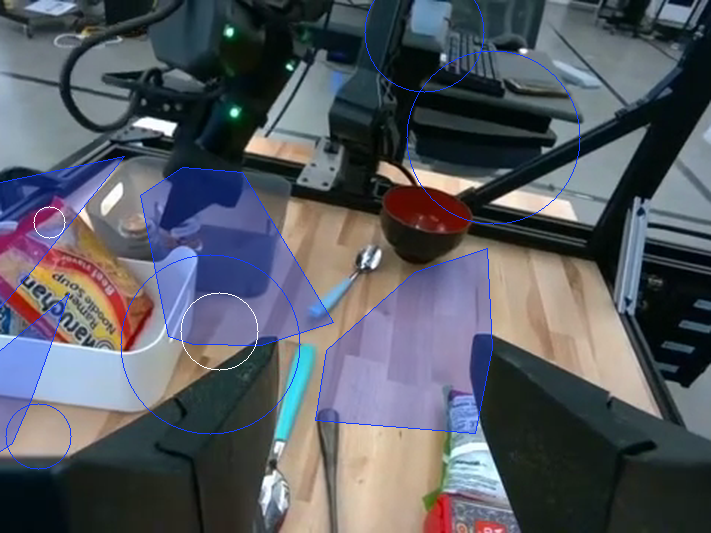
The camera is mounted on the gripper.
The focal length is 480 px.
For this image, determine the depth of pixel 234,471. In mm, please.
72 millimeters
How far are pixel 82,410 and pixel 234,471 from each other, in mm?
380 millimeters
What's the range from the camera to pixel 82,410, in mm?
380 millimeters
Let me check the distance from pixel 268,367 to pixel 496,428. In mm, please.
46 millimeters
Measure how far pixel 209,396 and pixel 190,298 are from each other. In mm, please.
385 millimeters
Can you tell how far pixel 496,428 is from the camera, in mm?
94 millimeters
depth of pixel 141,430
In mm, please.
63 millimeters
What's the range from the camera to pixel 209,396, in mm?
74 millimeters
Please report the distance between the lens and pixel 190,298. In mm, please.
437 millimeters
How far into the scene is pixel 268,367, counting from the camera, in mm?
89 millimeters
